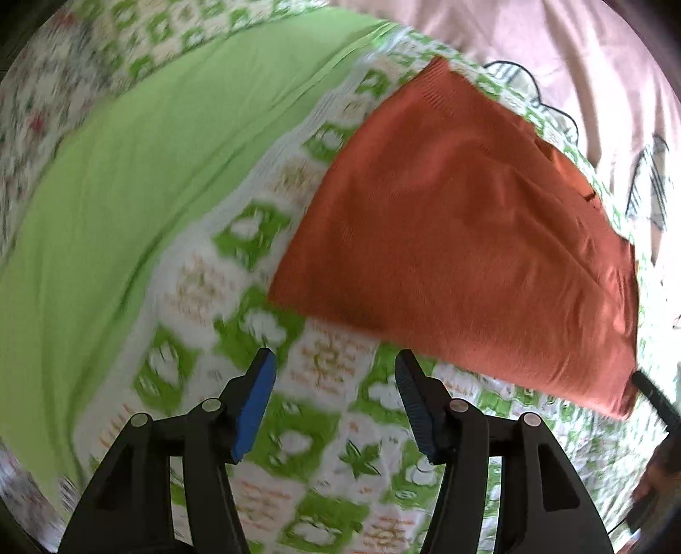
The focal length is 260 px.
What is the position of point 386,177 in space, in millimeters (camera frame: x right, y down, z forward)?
(35, -77, 174)

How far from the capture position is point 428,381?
0.292 ft

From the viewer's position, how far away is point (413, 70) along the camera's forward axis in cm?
24.3

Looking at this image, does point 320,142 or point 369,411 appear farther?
point 320,142

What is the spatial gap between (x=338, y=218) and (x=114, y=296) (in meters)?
0.150

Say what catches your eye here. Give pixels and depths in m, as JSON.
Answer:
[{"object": "rust-orange knit garment", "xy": [463, 238], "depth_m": 0.170}, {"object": "plain lime-green sheet", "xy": [127, 191], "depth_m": 0.134}, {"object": "green-and-white patterned quilt", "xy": [323, 370], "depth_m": 0.134}]

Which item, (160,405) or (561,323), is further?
(561,323)

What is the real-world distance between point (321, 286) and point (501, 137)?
0.267 metres

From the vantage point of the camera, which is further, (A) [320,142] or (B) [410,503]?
(A) [320,142]

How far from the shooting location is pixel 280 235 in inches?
6.00

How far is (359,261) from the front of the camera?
154 millimetres

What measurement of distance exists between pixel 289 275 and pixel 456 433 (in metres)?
0.115

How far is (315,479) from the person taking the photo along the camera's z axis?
112 mm

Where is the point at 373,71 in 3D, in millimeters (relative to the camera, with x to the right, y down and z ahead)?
(43, -249, 229)

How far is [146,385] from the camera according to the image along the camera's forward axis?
113 millimetres

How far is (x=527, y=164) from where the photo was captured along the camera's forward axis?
0.217 meters

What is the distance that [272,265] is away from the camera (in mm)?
147

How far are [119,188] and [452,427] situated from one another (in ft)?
0.753
